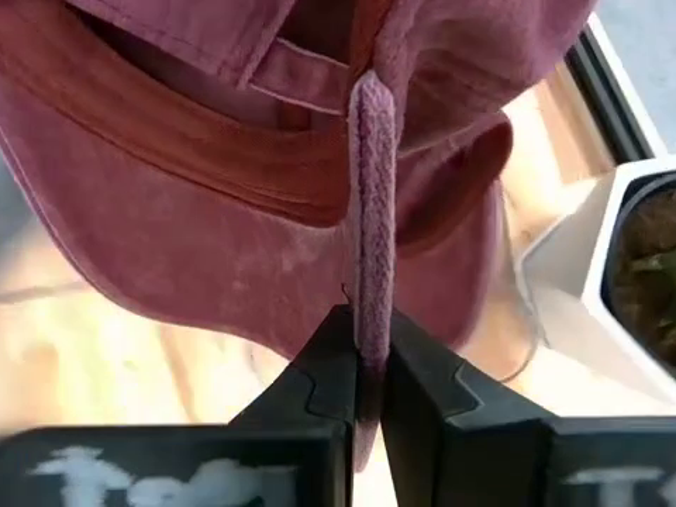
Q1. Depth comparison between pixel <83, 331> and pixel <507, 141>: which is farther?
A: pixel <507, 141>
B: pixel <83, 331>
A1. B

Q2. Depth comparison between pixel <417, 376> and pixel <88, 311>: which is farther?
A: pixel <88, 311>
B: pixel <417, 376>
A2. A

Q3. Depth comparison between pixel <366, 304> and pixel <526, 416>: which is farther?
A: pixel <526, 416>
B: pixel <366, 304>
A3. B

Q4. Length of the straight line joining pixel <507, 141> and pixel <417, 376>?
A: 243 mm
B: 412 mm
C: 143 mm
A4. A

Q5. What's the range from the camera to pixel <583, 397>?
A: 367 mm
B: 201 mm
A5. A

